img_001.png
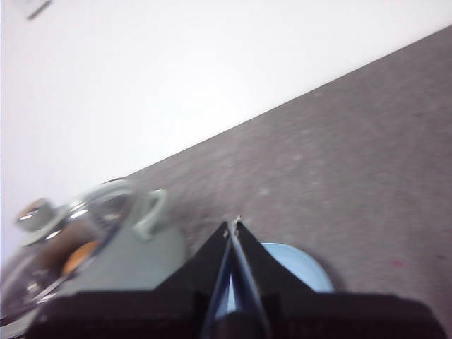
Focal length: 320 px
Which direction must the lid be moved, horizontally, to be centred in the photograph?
Right.
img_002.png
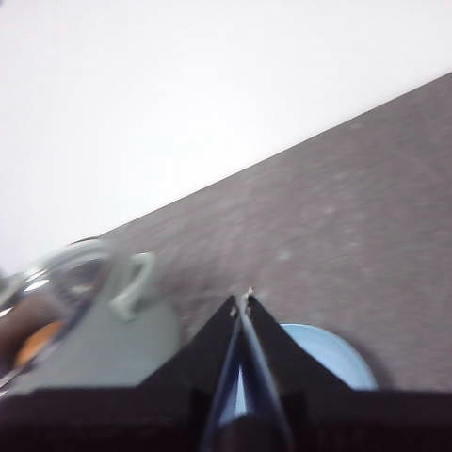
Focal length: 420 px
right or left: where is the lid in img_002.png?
Left.
